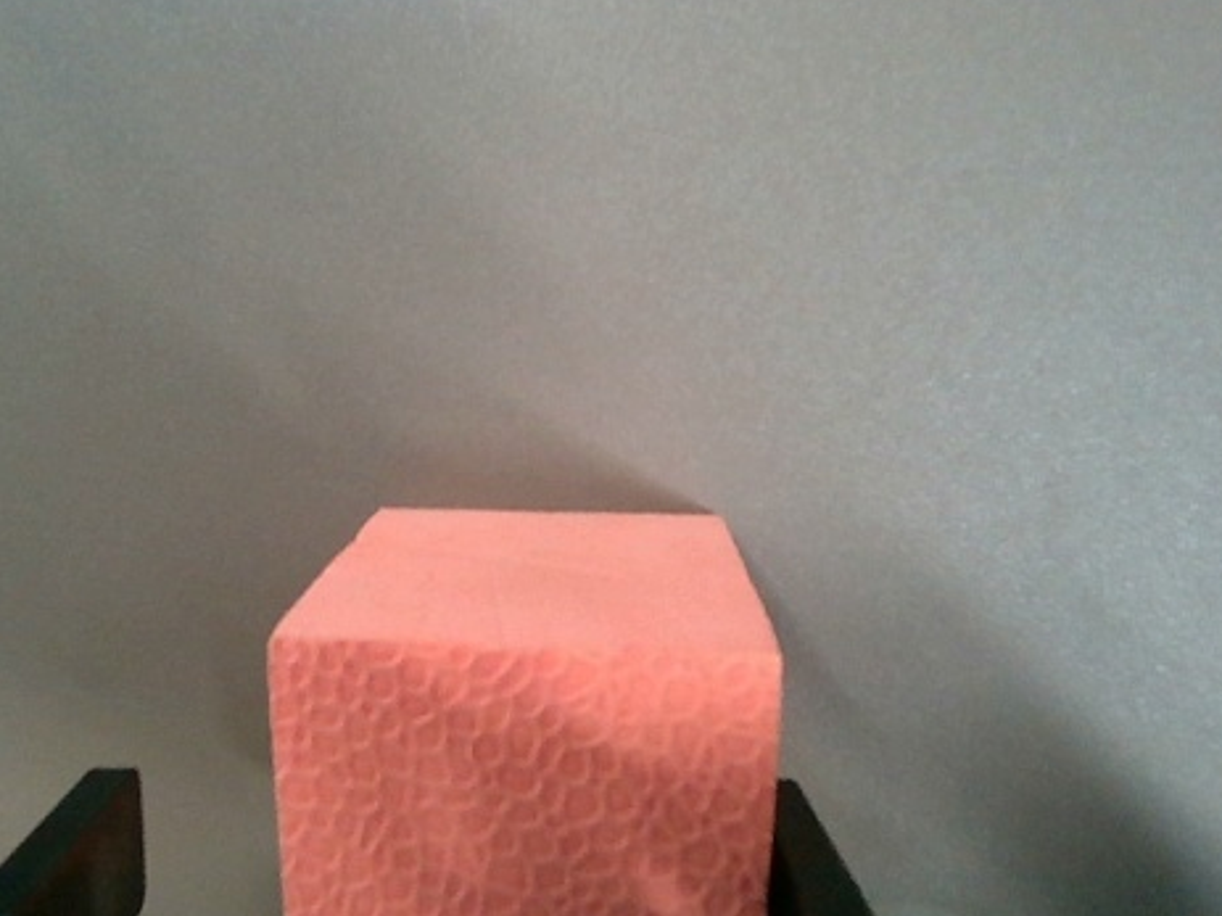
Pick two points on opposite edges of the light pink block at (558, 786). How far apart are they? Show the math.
Physical size ≈ 5.6 cm
Opposite edges: (278, 786), (771, 786)
Size in pixels = 771 - 278 = 493 px
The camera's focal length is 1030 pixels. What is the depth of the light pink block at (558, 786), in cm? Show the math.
Depth = focal length · physical size / size in pixels = 1030 · 5.6 / 493 = 11.7 cm
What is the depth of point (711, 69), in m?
0.16
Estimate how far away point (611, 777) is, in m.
0.12
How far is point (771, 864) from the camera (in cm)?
12.9
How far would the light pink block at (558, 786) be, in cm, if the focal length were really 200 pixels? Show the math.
Depth = focal length · physical size / size in pixels = 200 · 5.6 / 493 = 2.3 cm
